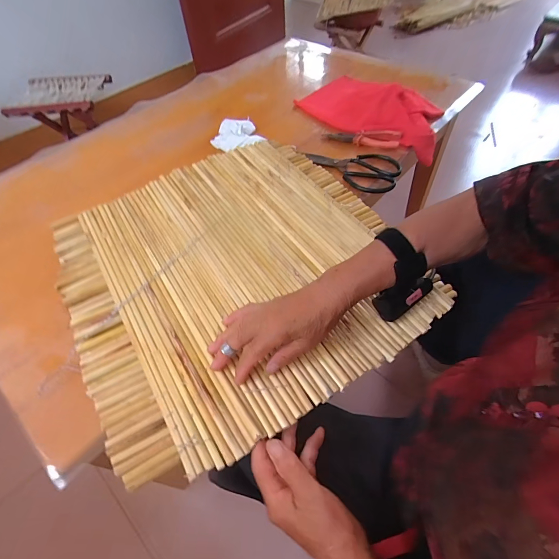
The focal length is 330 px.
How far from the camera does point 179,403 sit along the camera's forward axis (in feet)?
1.158

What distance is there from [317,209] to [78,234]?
377 millimetres

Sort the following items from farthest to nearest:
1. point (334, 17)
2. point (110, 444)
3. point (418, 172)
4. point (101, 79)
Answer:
1. point (334, 17)
2. point (101, 79)
3. point (418, 172)
4. point (110, 444)

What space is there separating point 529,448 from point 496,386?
2.69 inches

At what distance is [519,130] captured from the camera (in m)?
1.347

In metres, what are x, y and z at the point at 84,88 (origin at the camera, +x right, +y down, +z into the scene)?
(-0.692, -0.678, 1.173)

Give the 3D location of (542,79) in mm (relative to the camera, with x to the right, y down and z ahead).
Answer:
(1091, -829, 1374)

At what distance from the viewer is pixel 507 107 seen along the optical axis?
4.626ft

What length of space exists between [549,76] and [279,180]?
1.527 meters

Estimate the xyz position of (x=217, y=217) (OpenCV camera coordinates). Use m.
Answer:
(-0.097, -0.096, 0.516)

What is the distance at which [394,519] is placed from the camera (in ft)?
1.096

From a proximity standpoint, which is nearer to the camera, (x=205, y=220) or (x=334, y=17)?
(x=205, y=220)

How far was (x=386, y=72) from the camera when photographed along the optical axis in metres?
0.809

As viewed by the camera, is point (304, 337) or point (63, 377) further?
point (63, 377)

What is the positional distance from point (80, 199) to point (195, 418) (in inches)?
18.26

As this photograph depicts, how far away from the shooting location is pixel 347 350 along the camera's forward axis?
0.384 m

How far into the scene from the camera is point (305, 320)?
0.337 m

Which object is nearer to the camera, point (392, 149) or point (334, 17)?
point (392, 149)

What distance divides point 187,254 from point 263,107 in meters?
0.478

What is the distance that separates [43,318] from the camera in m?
0.457

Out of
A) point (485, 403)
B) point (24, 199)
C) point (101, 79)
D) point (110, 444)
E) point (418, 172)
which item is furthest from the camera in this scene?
point (101, 79)

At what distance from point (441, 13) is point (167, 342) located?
6.995ft

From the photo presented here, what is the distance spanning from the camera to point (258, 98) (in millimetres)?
783
